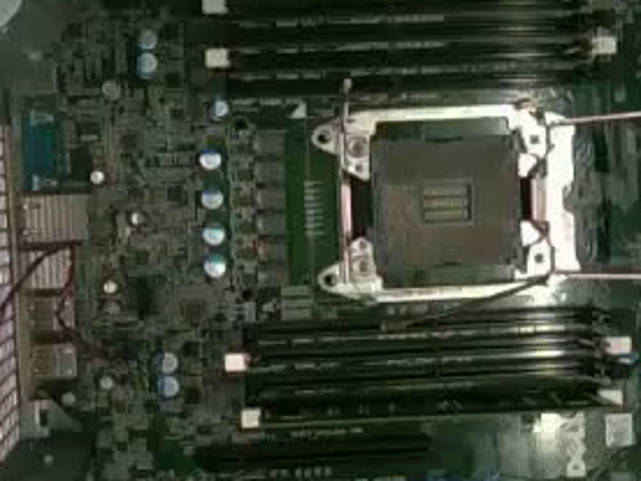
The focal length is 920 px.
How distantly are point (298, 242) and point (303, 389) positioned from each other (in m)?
0.057

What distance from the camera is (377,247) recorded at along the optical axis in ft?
1.185

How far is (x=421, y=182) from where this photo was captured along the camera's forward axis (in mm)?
362

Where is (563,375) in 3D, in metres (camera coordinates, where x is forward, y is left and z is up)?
(0.372, -0.095, -0.053)

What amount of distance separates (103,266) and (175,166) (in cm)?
4.8

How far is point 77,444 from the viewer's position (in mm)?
337

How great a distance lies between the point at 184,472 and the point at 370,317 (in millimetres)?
95

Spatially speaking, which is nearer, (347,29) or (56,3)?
(56,3)

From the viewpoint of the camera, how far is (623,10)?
1.215 ft

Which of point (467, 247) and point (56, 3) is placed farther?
point (467, 247)

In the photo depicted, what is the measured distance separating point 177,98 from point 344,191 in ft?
0.244

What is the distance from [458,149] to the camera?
1.192ft

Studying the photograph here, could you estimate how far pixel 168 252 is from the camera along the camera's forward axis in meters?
0.353

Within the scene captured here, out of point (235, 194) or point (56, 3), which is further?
point (235, 194)

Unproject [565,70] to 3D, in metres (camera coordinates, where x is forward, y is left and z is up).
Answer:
(0.367, -0.095, 0.066)

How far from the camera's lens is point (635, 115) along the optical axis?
0.364 meters

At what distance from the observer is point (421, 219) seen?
0.363 metres

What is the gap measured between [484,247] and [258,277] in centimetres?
8.9

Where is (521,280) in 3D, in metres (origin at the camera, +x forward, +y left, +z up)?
(0.368, -0.078, -0.016)

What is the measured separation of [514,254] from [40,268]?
7.16 inches

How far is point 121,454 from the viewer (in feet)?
1.164
